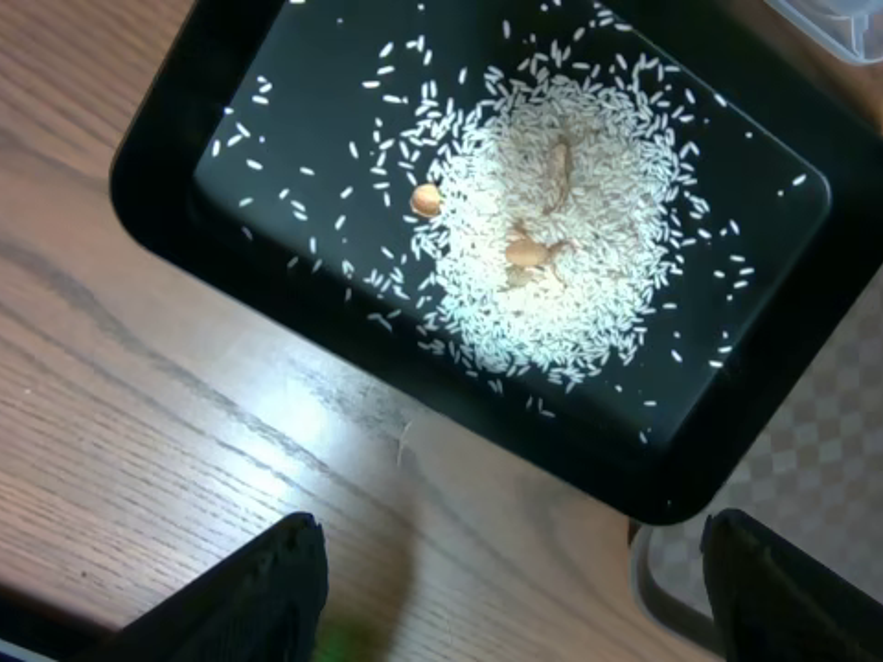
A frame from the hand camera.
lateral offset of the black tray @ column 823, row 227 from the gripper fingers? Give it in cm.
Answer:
Right by 14.8 centimeters
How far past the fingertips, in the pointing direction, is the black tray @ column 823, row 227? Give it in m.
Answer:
0.203 meters
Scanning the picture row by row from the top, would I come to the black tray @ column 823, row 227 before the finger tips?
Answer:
Yes
